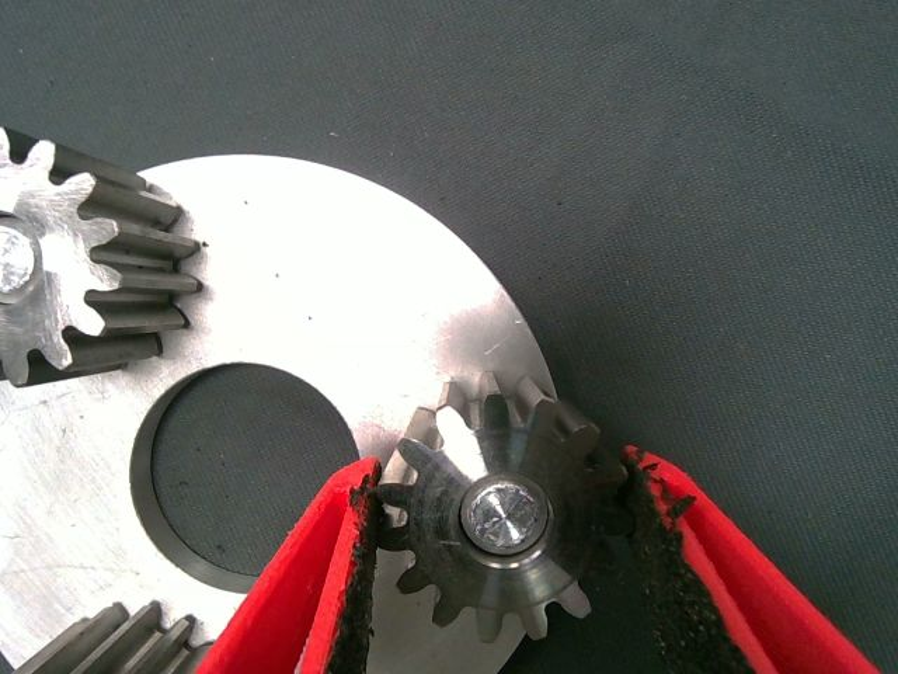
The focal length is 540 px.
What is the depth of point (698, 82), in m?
0.118
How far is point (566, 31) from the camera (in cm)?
11.8
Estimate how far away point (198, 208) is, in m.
0.111
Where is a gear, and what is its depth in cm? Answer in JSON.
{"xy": [500, 485], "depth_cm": 8.3}
